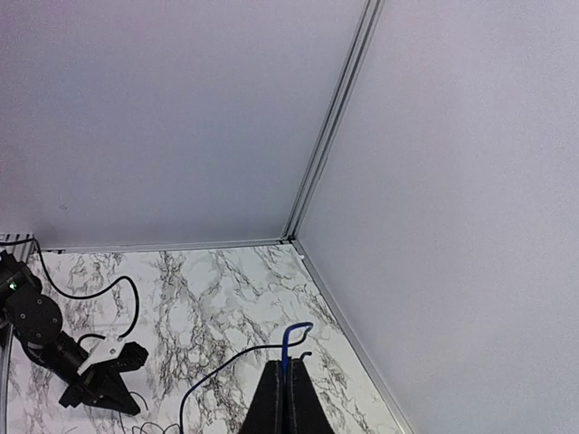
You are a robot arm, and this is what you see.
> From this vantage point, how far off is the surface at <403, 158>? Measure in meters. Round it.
roughly 0.56 meters
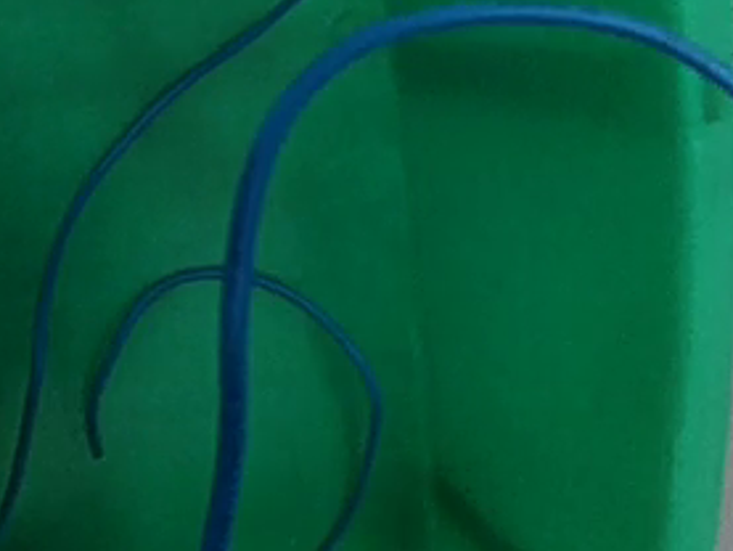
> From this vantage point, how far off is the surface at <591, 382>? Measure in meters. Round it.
roughly 0.13 meters
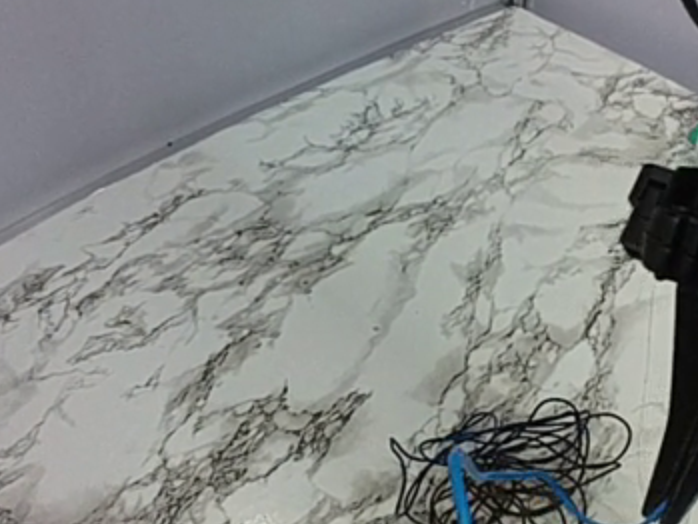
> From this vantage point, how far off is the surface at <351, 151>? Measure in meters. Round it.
roughly 0.63 meters
